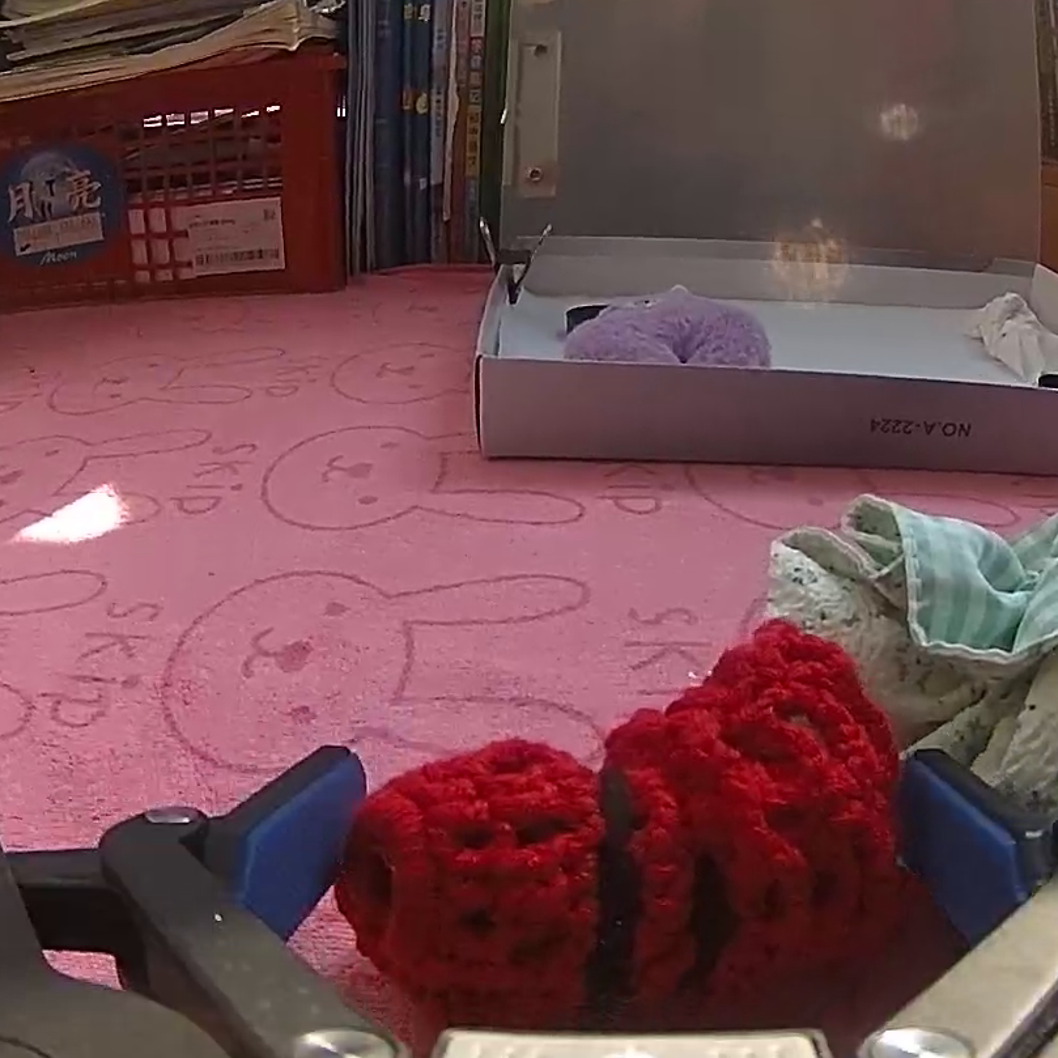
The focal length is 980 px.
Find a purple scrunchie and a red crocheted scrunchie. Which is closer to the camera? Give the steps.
Purple scrunchie: pixel (666, 335), depth ~ 35.8 cm
Red crocheted scrunchie: pixel (634, 837), depth ~ 12.0 cm
Depths: 12.0 < 35.8
Closer to the camera: red crocheted scrunchie
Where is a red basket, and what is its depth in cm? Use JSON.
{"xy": [100, 196], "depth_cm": 49.9}
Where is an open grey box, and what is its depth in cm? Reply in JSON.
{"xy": [842, 426], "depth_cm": 32.2}
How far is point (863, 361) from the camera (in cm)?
43.3
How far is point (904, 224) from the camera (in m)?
0.53
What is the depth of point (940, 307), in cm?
52.8
